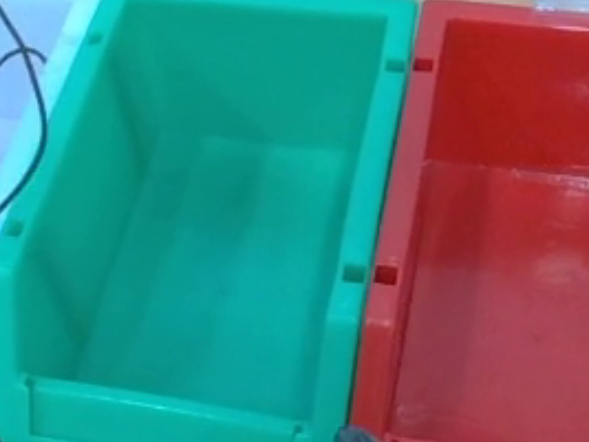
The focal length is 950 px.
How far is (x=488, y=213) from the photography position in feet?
1.304

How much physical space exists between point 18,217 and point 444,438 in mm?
167

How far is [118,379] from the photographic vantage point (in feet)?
1.177

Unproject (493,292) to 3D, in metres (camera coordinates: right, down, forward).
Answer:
(0.076, 0.029, 0.375)

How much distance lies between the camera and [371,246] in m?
0.299

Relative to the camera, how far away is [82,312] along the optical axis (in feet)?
1.184

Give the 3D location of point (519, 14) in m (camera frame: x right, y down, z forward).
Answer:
(0.079, -0.072, 0.355)

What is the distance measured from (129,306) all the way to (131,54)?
3.94 inches

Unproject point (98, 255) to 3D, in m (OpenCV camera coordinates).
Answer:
(-0.078, 0.014, 0.370)

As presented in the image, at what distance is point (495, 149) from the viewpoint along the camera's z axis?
40.1 centimetres

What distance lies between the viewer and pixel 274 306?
37.7 centimetres

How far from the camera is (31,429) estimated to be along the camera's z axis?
31.1 centimetres

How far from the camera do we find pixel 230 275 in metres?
0.386

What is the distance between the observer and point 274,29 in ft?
1.224

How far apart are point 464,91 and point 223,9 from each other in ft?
0.319

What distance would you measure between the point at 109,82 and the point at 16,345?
0.113m
